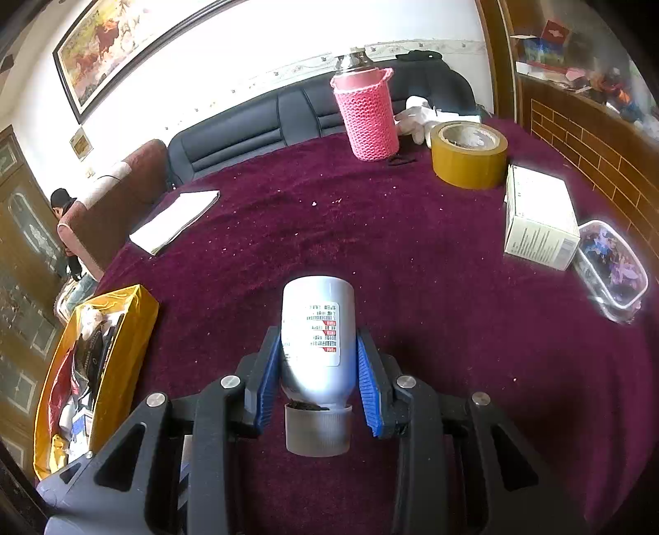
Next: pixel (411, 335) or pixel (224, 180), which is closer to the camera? That's pixel (411, 335).
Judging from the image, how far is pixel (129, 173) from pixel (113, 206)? They're about 24.0 centimeters apart.
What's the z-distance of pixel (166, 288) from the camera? 29.7 centimeters or so.
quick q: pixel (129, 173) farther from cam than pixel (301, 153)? yes
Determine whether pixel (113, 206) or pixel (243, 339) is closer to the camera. Pixel (243, 339) is nearer the lens.
